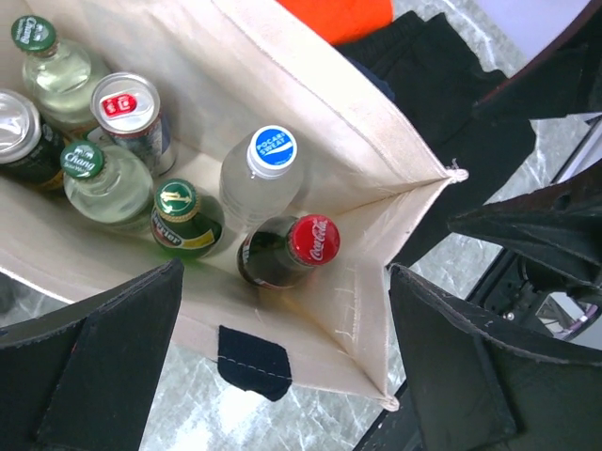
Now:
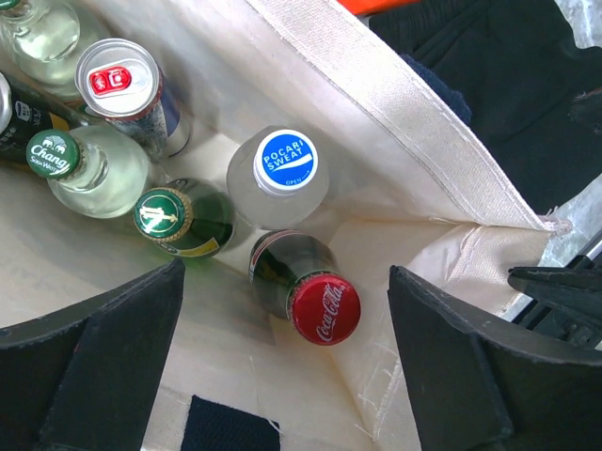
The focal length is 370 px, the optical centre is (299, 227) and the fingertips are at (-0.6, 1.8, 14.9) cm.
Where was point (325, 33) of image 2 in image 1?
[292, 43]
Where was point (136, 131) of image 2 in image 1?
[139, 147]
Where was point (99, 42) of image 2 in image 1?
[108, 76]
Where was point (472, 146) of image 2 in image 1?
[397, 117]
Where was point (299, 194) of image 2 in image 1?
[283, 177]
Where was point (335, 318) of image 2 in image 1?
[323, 243]
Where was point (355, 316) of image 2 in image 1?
[336, 243]
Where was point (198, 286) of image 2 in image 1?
[196, 277]
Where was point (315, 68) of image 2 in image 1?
[285, 70]
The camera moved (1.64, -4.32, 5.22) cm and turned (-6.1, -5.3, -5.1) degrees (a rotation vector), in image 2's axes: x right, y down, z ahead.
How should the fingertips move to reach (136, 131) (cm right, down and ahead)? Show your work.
Same point in image 1: (139, 147)
Lens distortion: small
Corrected for the turn = (139, 147) rotated by (6.1, 5.3, 5.1) degrees = (183, 96)
Shift in x = 183 − 136 = 47 px
Pixels from centre = 183 − 299 = -116 px
Depth = (focal length × move right − pixels from centre × move ahead) ÷ shift = (370 × 1.64 − (-116) × 5.22) ÷ 47 = (606.8 − (-605.52)) ÷ 47 = 1212.32 ÷ 47 = 25.8 cm
Right of the camera ≈ -11.4 cm
Down from the camera ≈ -6.8 cm
Offset = (right, down, depth) − fingertips = (-11.4, -6.8, 25.8) − (-0.6, 1.8, 14.9) = (-10.8, -8.6, 10.9) cm
Between the fingers? no
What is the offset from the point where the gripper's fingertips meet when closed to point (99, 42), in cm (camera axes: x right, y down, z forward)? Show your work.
Same point in image 1: (108, 76)
Lens distortion: small
Corrected for the turn = (108, 76) rotated by (6.1, 5.3, 5.1) degrees = (157, 20)
Shift in x = 157 − 99 = 58 px
Pixels from centre = 157 − 299 = -142 px
Depth = (focal length × move right − pixels from centre × move ahead) ÷ shift = (370 × 1.64 − (-142) × 5.22) ÷ 58 = (606.8 − (-741.24)) ÷ 58 = 1348.04 ÷ 58 = 23.2 cm
Right of the camera ≈ -12.7 cm
Down from the camera ≈ -11.8 cm
Offset = (right, down, depth) − fingertips = (-12.7, -11.8, 23.2) − (-0.6, 1.8, 14.9) = (-12.1, -13.6, 8.3) cm
Between the fingers? no
